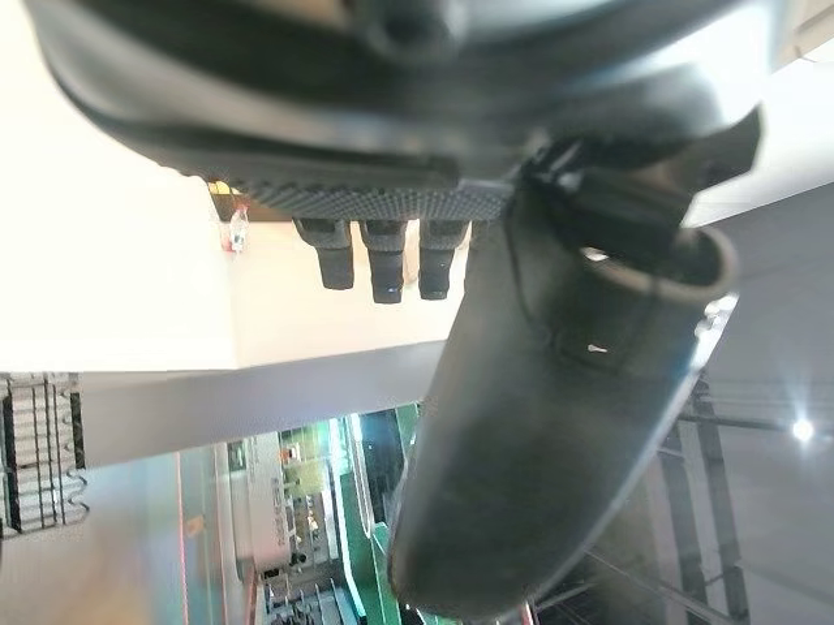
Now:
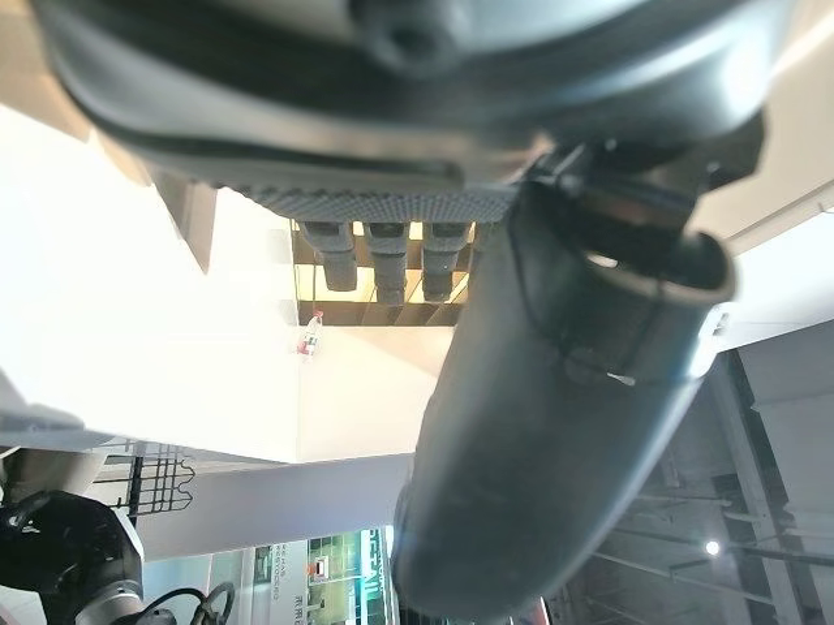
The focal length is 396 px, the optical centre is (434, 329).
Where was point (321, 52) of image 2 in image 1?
on the gripper
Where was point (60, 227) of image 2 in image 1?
out of view
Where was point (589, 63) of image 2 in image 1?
on the gripper
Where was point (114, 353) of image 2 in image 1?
out of view
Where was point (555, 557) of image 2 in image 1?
moved
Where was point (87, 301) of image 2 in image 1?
out of view
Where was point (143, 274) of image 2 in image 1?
out of view
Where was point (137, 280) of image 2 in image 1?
out of view
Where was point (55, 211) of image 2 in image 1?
out of view
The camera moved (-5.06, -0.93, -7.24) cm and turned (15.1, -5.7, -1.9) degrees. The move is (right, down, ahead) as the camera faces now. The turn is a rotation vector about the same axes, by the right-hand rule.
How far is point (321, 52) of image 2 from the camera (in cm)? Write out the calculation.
Match in image 1: it moves with the camera, so can't triangulate
Estimated depth: about 4.5 cm
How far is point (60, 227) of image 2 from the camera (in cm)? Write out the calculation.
Match in image 1: out of view, so can't triangulate
Estimated depth: about 8.8 cm
